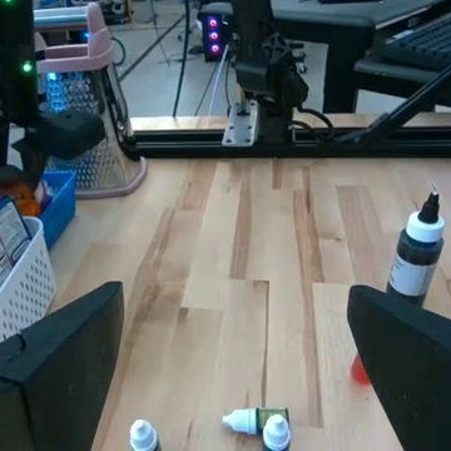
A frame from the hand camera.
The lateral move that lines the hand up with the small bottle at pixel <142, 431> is 4.9cm left.
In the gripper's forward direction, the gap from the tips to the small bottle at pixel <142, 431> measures 11.0cm.
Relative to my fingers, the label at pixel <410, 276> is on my right.
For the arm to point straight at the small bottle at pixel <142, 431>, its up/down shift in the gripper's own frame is 16.3cm down.
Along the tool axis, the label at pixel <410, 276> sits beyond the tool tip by 22.9cm.
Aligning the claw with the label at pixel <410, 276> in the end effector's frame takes 17.7cm right and 10.7cm down.
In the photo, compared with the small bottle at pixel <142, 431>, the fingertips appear higher.
